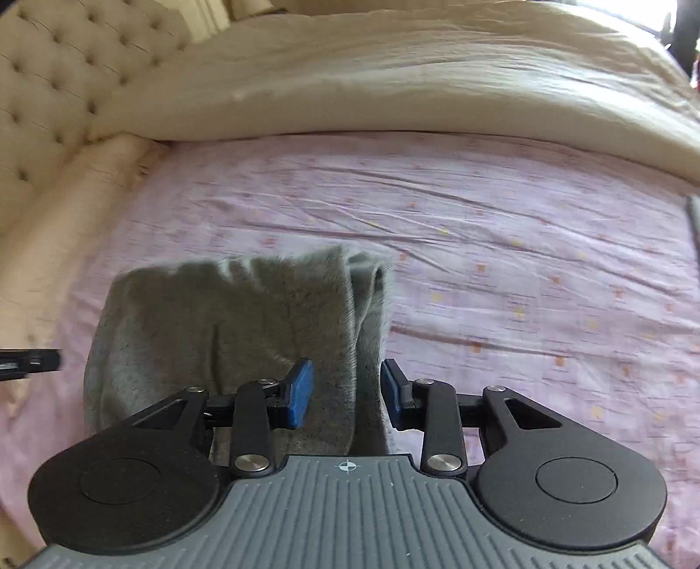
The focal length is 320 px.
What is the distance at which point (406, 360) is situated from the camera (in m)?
0.278

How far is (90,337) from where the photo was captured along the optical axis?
361mm

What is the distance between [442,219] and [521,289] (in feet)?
0.408

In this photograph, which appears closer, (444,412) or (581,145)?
(444,412)

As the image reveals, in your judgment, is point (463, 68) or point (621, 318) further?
point (463, 68)

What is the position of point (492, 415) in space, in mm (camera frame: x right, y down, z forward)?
(39, 33, 76)

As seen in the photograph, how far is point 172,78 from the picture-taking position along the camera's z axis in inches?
24.41

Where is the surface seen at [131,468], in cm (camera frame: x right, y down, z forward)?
(-4.3, 3.5, 4.8)

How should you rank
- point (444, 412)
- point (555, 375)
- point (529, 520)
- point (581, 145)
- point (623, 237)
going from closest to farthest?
point (529, 520) → point (444, 412) → point (555, 375) → point (623, 237) → point (581, 145)

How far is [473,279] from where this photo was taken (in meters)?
0.311

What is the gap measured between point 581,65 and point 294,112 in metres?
0.714

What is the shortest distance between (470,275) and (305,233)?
20.0 centimetres

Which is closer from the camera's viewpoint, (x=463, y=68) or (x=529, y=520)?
(x=529, y=520)

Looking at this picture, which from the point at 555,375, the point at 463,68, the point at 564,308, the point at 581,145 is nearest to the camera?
the point at 555,375

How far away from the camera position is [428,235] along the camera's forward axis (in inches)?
13.91

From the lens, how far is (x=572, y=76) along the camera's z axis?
1.484 ft

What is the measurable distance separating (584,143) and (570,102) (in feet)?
0.252

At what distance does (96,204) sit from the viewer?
20.22 inches

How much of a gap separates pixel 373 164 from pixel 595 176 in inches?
13.83

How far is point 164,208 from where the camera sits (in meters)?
0.498

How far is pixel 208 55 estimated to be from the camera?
0.694m

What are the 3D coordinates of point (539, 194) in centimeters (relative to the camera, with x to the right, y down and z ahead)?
(25.5, -13.0, 36.4)

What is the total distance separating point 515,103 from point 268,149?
431mm
